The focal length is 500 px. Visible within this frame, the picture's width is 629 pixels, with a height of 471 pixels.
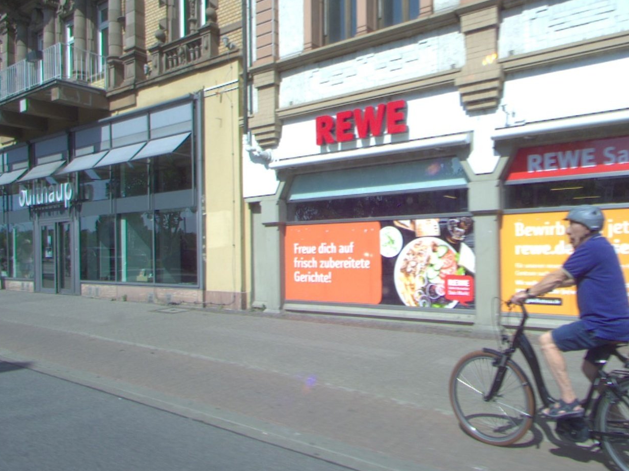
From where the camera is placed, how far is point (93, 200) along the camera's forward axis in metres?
15.3

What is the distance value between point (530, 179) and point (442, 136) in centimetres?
163

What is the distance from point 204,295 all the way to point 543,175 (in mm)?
7889

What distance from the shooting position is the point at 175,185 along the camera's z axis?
15525 millimetres

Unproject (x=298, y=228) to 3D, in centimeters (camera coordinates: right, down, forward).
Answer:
(-32, -15, 1059)

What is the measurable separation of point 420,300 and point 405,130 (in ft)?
9.43

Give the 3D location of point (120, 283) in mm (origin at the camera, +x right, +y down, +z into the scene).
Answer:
(-5178, 1262, 14124)

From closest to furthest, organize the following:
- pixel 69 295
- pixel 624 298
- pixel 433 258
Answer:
pixel 624 298 → pixel 433 258 → pixel 69 295

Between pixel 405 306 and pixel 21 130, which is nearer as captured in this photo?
pixel 405 306

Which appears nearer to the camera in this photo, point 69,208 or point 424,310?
point 424,310

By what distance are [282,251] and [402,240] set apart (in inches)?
113

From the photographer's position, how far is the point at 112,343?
8.29m

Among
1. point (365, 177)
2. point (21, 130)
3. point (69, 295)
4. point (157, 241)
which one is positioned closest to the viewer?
point (365, 177)

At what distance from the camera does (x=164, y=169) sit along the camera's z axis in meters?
15.2

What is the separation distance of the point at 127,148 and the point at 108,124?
135 cm

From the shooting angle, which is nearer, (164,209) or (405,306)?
(405,306)

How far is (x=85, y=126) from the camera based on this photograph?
14930 millimetres

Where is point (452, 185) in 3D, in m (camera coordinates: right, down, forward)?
(2.36, -0.81, 8.37)

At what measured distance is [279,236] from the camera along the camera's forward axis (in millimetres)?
10675

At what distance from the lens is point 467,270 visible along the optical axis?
26.6 feet

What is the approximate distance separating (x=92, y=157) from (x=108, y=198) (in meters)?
1.16

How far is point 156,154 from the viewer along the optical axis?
1211cm

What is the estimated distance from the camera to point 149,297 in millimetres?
13279
